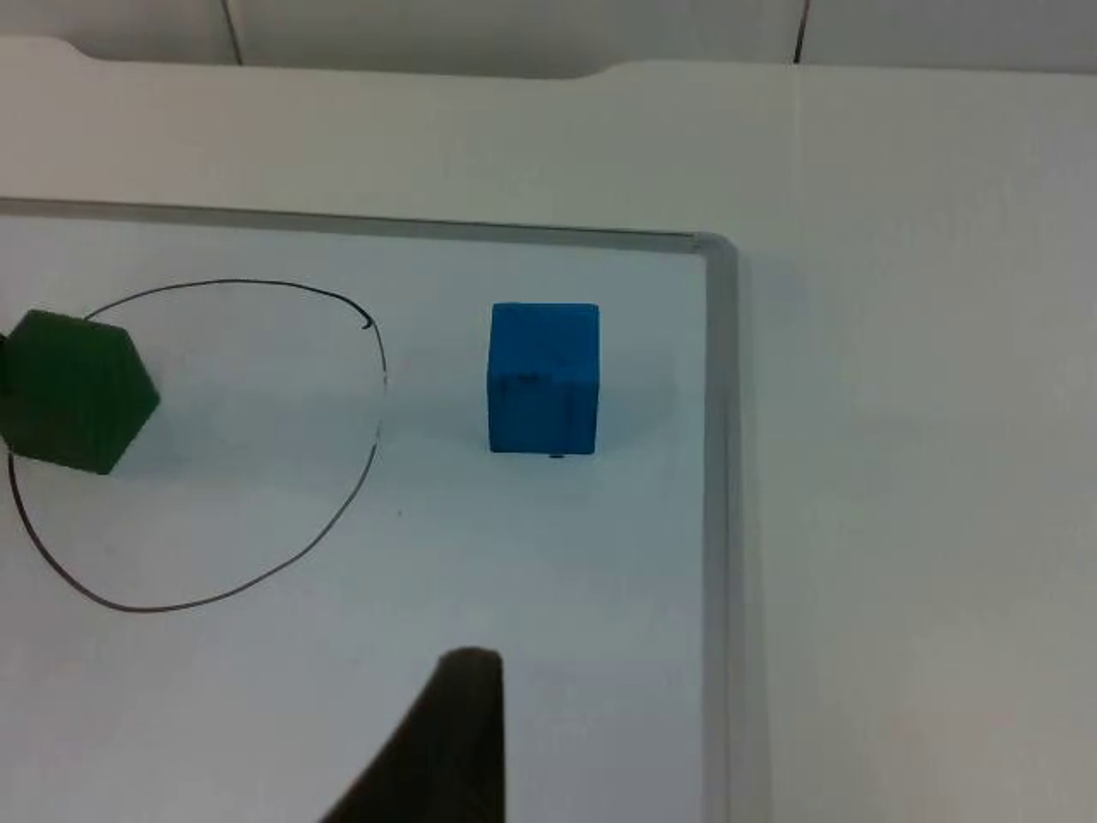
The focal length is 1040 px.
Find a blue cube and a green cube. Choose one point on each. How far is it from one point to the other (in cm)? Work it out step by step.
Blue cube: pixel (544, 379), depth ≈ 45.3 cm
Green cube: pixel (74, 391), depth ≈ 45.1 cm
Difference in the image plane ≈ 20.1 cm
Depth difference = 45.3 - 45.1 = 0.2 cm
Straight-line distance = √(difference in the image plane² + depth difference²) = √(20.1² + 0.2²) = 20.1 cm
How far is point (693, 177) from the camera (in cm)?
63.9
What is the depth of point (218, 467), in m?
0.490
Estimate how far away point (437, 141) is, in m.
0.670
